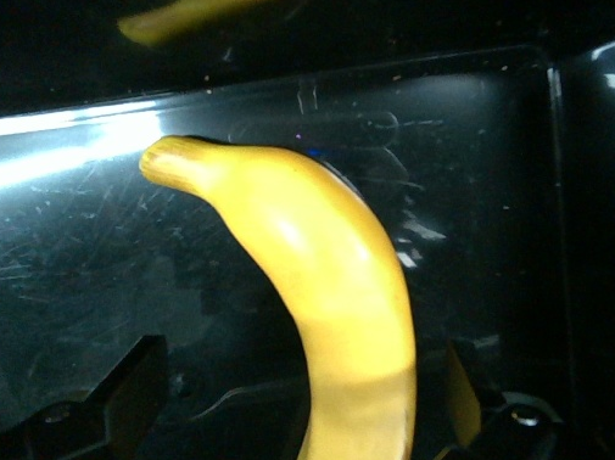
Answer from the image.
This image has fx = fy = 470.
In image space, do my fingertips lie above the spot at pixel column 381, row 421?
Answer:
Yes.
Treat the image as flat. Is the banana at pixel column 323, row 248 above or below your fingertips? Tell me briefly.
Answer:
In the image, the banana at pixel column 323, row 248 is above the fingertips.
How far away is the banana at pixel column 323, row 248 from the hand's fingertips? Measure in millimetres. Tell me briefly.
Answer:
Something like 55 millimeters.
